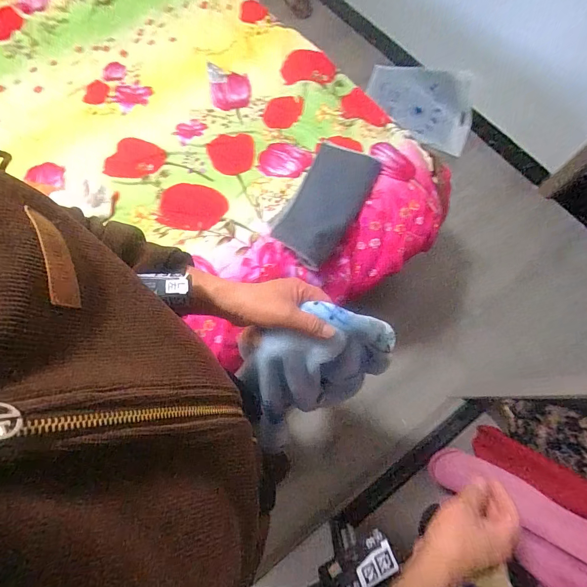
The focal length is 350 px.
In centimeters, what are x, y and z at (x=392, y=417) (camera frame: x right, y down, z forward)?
(38.0, 47.9, 133.1)

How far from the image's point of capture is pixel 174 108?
1.002 metres

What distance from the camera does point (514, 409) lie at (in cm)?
85.2

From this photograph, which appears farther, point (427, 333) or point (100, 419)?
point (427, 333)

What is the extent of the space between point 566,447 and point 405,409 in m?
0.644

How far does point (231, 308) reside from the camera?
1.280ft

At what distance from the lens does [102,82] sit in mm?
1020

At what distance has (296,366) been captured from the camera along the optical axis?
0.448 meters

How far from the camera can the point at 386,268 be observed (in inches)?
34.78

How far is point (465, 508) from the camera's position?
365 mm

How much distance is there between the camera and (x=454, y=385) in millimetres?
1292

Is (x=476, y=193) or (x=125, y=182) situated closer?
(x=125, y=182)

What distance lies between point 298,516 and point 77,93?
1473mm

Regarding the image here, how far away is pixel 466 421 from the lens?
112.9 cm

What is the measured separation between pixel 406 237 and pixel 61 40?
1.200 meters

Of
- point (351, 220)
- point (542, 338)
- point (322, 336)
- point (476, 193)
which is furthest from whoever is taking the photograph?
point (476, 193)

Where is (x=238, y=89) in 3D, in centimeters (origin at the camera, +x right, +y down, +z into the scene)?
(-15.9, -59.3, 100.5)

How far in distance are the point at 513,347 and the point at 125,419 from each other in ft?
4.873

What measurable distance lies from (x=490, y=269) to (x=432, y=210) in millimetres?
732

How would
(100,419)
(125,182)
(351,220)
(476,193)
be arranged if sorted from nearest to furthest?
(100,419) < (351,220) < (125,182) < (476,193)

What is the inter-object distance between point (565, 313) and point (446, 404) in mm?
641

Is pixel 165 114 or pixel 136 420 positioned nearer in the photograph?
pixel 136 420

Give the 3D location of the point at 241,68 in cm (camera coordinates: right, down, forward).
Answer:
(-15.5, -67.5, 103.6)
